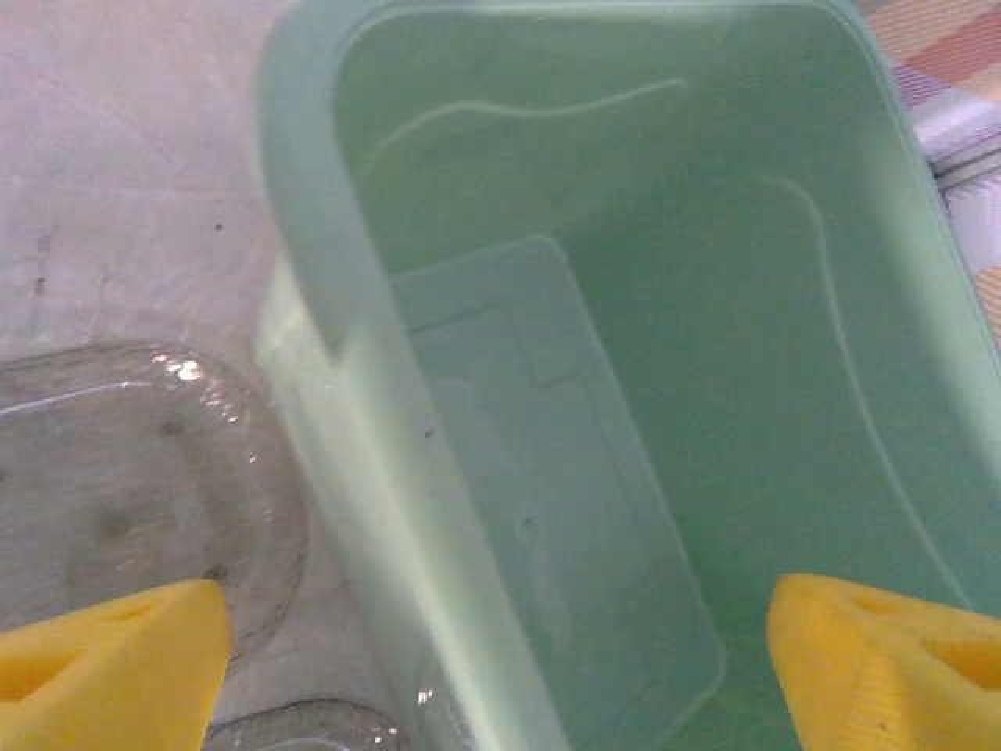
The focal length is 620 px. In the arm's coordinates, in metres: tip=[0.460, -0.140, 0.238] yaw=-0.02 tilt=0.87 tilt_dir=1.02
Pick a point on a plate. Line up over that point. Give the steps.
Plate: pixel (125, 485)
Going straight down, the gripper lands at: (430, 598)
Error right in the picture ≈ -0.052 m
Error up in the picture ≈ 0.034 m
Picture right, in the arm's axes = (cos(yaw), sin(yaw)) = (cos(-0.02), sin(-0.02)) = (1.000, -0.020)
Picture up, in the arm's axes = (-sin(yaw), cos(yaw)) = (0.020, 1.000)
Move = error right * picture right + error up * picture up = -0.052 * (1.000, -0.020) + 0.034 * (0.020, 1.000) = (-0.051, 0.035) m
New position = tip + move = (0.460, -0.140) + (-0.051, 0.035) = (0.409, -0.105) m
Length of the move = sqrt((-0.051)^2 + 0.035^2) = 0.062 m
Lined up before the move (within 0.02 m)? 0.062 >= 0.02, so no
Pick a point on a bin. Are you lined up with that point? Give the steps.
Bin: pixel (337, 313)
Going straight down, the gripper lands at: (430, 598)
Error right in the picture ≈ -0.021 m
Error up in the picture ≈ 0.051 m
Picture right, in the arm's axes = (cos(yaw), sin(yaw)) = (cos(-0.02), sin(-0.02)) = (1.000, -0.020)
Picture up, in the arm's axes = (-sin(yaw), cos(yaw)) = (0.020, 1.000)
Move = error right * picture right + error up * picture up = -0.021 * (1.000, -0.020) + 0.051 * (0.020, 1.000) = (-0.020, 0.051) m
New position = tip + move = (0.460, -0.140) + (-0.020, 0.051) = (0.440, -0.089) m
Length of the move = sqrt((-0.020)^2 + 0.051^2) = 0.055 m
Lined up (within 0.02 m)? 0.055 >= 0.02, so no
